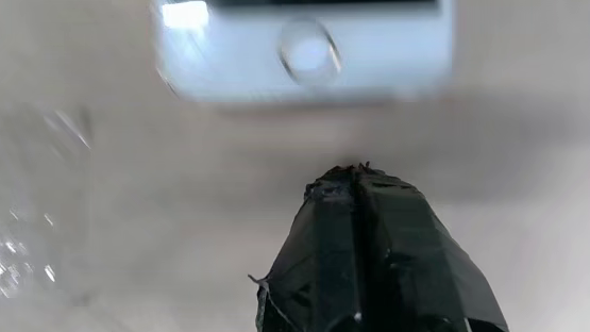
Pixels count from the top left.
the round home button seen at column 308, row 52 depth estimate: 8.5cm
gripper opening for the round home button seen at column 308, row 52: 1.1cm
